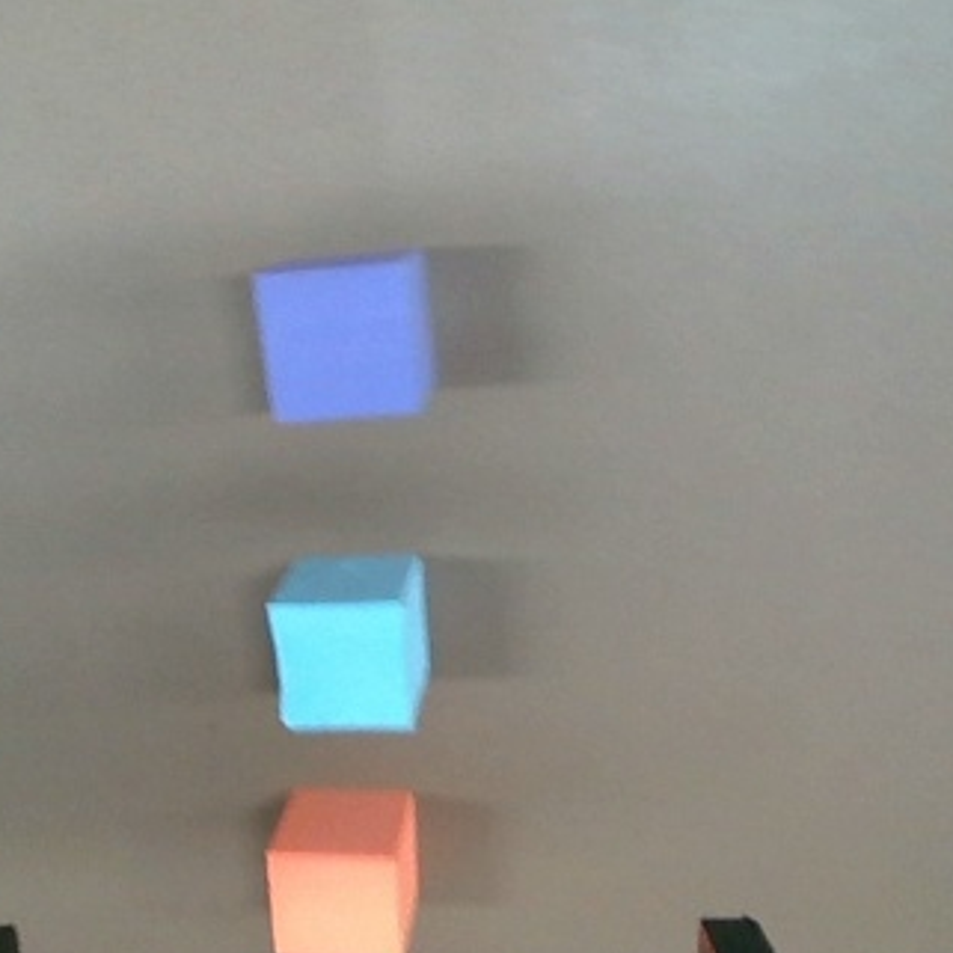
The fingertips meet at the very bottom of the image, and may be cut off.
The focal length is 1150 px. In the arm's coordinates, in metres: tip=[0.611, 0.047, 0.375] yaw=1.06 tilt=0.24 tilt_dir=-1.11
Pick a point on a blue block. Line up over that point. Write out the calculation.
Blue block: pixel (348, 621)
Where the gripper would land: (514, 403)
Gap right in the picture ≈ -0.066 m
Gap up in the picture ≈ -0.083 m
Picture right, in the arm's axes = (cos(yaw), sin(yaw)) = (cos(1.06), sin(1.06)) = (0.489, 0.872)
Picture up, in the arm's axes = (-sin(yaw), cos(yaw)) = (-0.872, 0.489)
Move = gap right × picture right + gap up × picture up = -0.066 × (0.489, 0.872) + (-0.083) × (-0.872, 0.489) = (0.040, -0.098) m
Goal = tip + move = (0.611, 0.047) + (0.040, -0.098) = (0.651, -0.051) m
Length of the move = √(0.040² + (-0.098)²) = 0.106 m
Lined up before the move (within 0.02 m)? 0.106 ≥ 0.02, so no
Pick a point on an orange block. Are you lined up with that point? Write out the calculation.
Orange block: pixel (342, 859)
Where the gripper would land: (514, 403)
Gap right in the picture ≈ -0.075 m
Gap up in the picture ≈ -0.205 m
Picture right, in the arm's axes = (cos(yaw), sin(yaw)) = (cos(1.06), sin(1.06)) = (0.489, 0.872)
Picture up, in the arm's axes = (-sin(yaw), cos(yaw)) = (-0.872, 0.489)
Move = gap right × picture right + gap up × picture up = -0.075 × (0.489, 0.872) + (-0.205) × (-0.872, 0.489) = (0.142, -0.166) m
Goal = tip + move = (0.611, 0.047) + (0.142, -0.166) = (0.753, -0.119) m
Length of the move = √(0.142² + (-0.166)²) = 0.218 m
Lined up (within 0.02 m)? 0.218 ≥ 0.02, so no
